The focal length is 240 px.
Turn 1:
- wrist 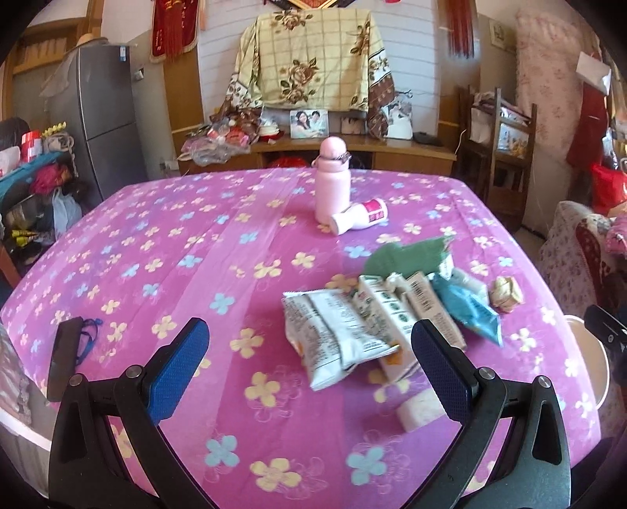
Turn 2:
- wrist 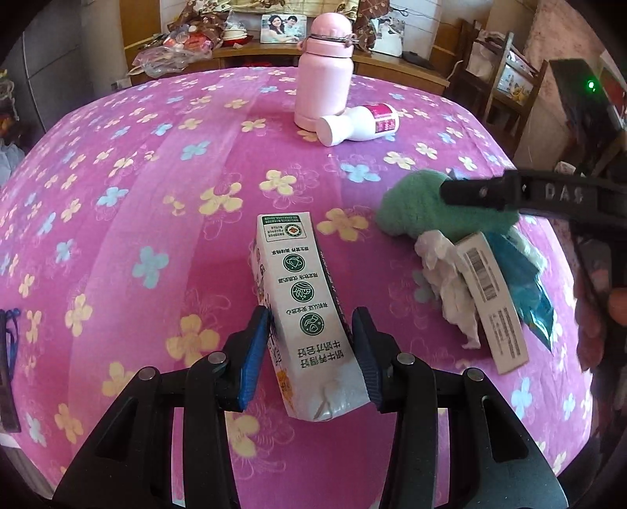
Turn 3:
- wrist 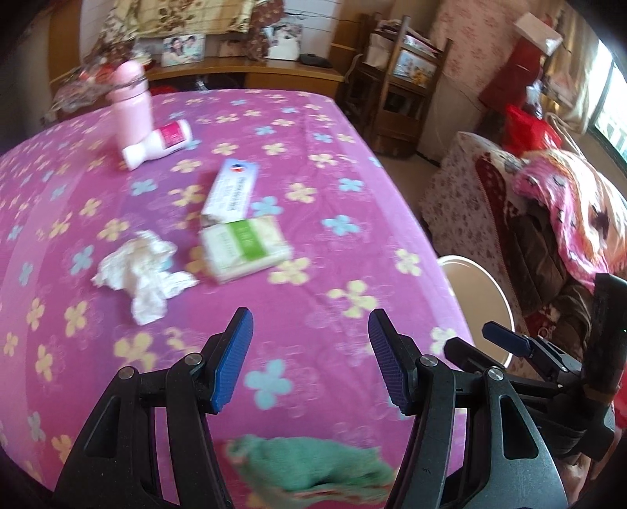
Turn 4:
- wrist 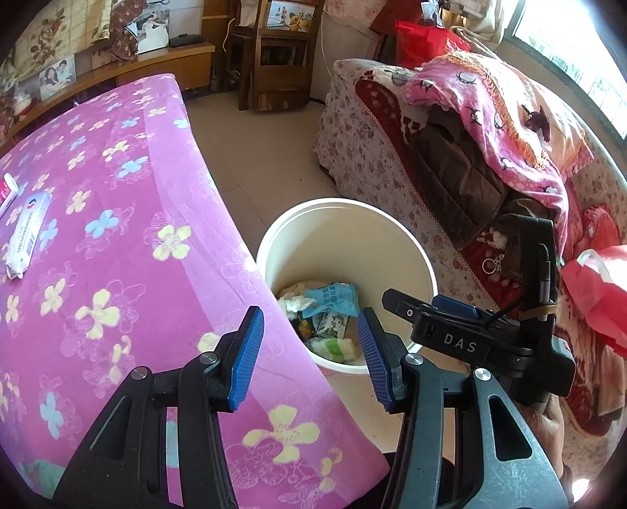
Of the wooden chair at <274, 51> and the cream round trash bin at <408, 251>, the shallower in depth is the cream round trash bin.
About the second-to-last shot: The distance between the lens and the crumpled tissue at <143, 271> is 17.5 centimeters.
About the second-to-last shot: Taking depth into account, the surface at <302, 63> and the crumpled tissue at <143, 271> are 155.7 centimeters apart.
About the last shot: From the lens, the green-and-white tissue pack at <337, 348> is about 45.4 centimeters away.
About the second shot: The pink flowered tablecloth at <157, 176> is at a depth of 22.9 centimeters.
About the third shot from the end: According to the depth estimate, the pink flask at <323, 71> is 21.7 centimeters from the camera.
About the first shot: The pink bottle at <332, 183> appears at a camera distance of 41.6 centimeters.
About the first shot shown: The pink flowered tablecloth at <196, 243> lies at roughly 44.0 centimeters from the camera.
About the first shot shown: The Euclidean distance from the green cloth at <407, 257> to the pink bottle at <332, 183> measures 20.9 centimeters.
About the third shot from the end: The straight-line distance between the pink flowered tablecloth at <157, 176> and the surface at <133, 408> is 25.8 centimeters.
